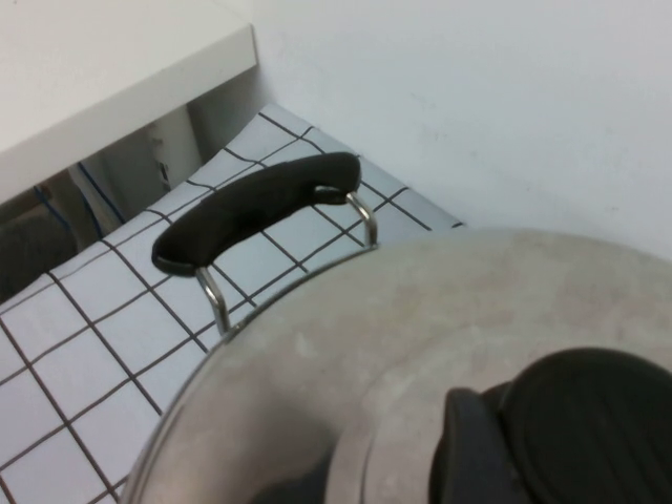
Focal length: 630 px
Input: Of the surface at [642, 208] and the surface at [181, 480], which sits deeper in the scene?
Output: surface at [642, 208]
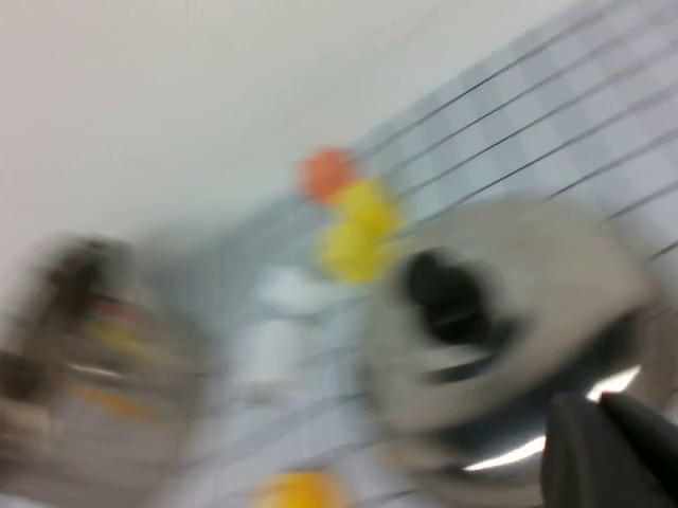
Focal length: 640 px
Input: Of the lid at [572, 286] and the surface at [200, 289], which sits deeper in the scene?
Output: surface at [200, 289]
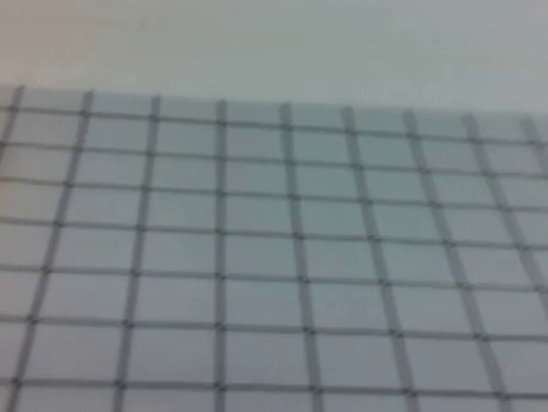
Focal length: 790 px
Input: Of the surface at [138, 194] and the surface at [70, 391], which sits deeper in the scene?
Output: surface at [138, 194]
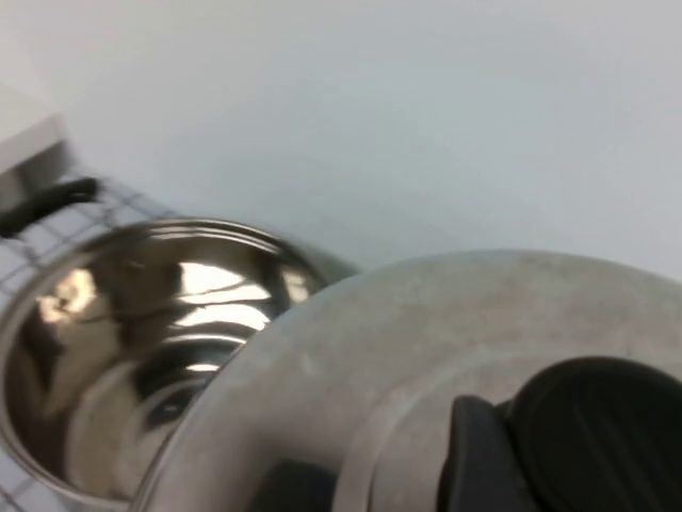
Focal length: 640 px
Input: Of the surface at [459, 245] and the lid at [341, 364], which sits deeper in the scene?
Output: surface at [459, 245]
